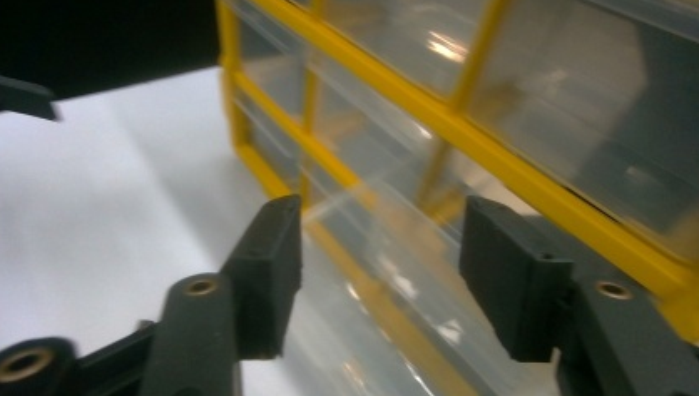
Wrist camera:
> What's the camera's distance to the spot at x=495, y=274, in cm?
Maybe 8.8 cm.
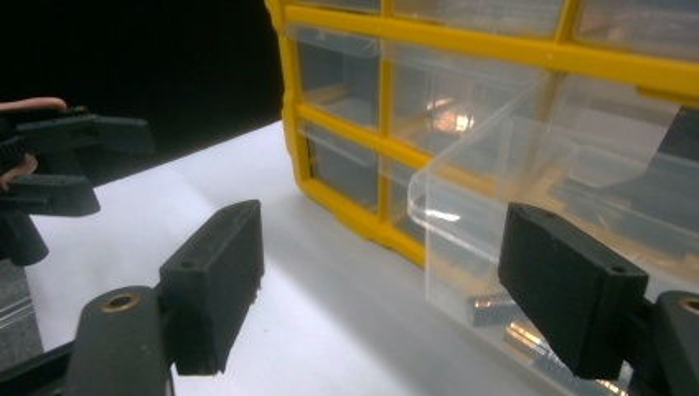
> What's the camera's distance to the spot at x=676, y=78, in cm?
Maybe 15.2 cm.
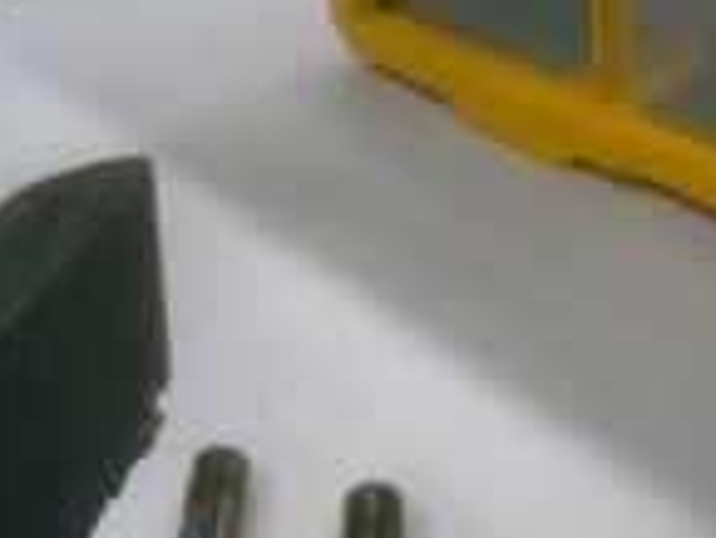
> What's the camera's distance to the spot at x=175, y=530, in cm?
Maybe 26.5 cm.
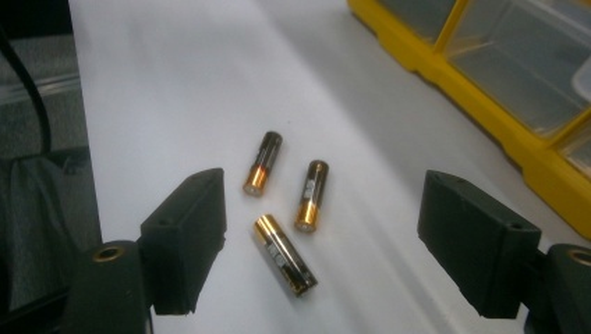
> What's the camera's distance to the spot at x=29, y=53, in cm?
Maybe 122.9 cm.
